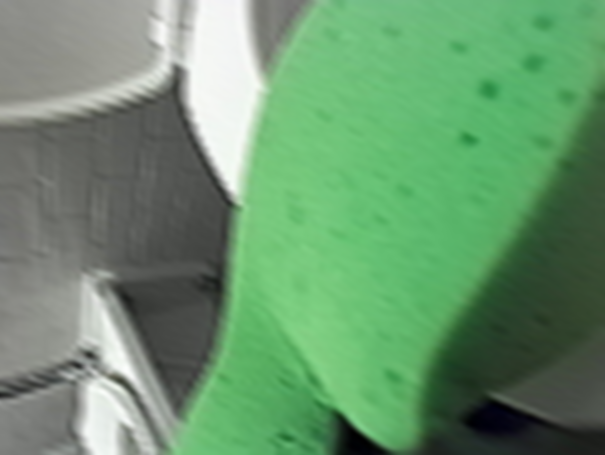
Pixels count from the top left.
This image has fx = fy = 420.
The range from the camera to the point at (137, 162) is 76.4 cm.
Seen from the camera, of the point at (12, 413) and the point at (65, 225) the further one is the point at (12, 413).
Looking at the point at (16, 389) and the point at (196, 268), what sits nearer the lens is the point at (16, 389).
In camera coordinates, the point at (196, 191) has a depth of 88.0 cm.
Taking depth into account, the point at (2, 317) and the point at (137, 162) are 39.2 cm apart.
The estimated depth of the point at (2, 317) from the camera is 79.4 cm.
